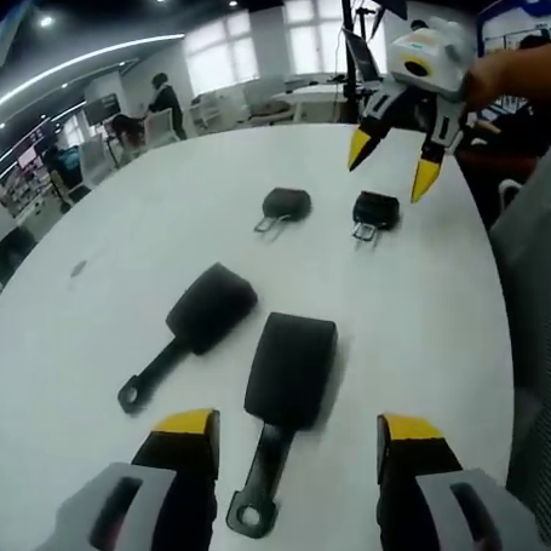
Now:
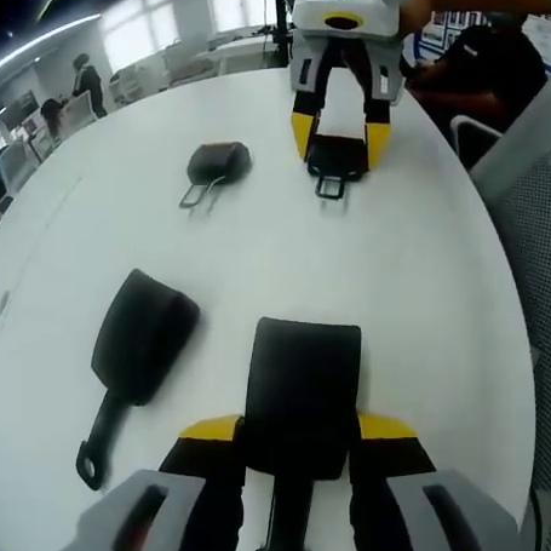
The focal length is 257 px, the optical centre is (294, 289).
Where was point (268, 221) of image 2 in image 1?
[317, 251]
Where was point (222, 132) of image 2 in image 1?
[292, 179]
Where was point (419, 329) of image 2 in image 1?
[412, 340]
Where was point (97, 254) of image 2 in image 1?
[182, 252]
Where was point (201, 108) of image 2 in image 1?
[277, 153]
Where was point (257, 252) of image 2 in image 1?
[305, 271]
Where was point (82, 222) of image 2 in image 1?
[170, 226]
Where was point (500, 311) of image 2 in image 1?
[488, 340]
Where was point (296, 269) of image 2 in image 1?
[330, 286]
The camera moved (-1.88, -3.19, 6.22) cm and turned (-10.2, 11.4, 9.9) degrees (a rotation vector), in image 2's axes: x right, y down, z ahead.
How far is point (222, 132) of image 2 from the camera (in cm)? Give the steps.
Same point in image 1: (292, 179)
Lens distortion: too large to triangulate
Depth ≈ 27.2 cm
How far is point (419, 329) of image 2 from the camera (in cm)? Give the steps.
Same point in image 1: (412, 340)
Lens distortion: too large to triangulate
Depth ≈ 14.0 cm
